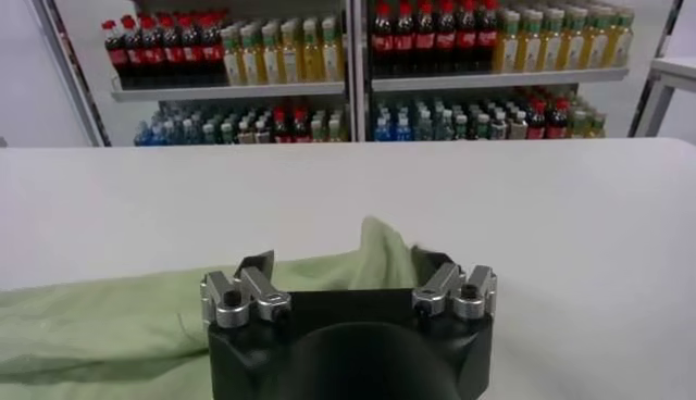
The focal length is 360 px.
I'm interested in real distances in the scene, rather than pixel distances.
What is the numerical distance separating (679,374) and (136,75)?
1.62 m

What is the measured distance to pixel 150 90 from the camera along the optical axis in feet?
4.32

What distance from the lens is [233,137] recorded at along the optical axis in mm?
1425

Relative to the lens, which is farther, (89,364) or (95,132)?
(95,132)

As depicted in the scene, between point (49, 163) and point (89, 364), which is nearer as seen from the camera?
point (89, 364)

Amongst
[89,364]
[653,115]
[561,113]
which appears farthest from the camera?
[561,113]

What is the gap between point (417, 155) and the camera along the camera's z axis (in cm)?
51.1

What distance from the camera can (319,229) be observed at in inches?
14.32

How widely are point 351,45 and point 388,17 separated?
199mm

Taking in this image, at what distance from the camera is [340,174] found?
47.0cm

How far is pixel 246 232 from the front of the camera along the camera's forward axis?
36.7 cm

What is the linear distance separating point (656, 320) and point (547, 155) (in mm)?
286

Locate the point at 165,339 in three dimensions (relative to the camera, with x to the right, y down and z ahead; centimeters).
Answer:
(-12.7, 9.3, 24.5)

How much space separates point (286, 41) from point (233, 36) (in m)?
0.19

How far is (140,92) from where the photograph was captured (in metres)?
1.32

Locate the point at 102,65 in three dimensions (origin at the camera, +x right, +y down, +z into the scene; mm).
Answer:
(-1116, -621, 1602)

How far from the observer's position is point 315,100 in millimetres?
1527

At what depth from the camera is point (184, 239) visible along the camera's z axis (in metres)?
0.36

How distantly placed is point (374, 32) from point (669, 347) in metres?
1.20

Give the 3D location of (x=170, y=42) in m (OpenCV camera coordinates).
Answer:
(-0.645, -0.573, 1.271)

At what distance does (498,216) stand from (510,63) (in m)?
1.08

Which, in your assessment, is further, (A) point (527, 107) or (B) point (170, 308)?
(A) point (527, 107)

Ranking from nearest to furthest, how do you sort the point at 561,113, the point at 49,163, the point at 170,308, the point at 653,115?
the point at 170,308
the point at 49,163
the point at 653,115
the point at 561,113
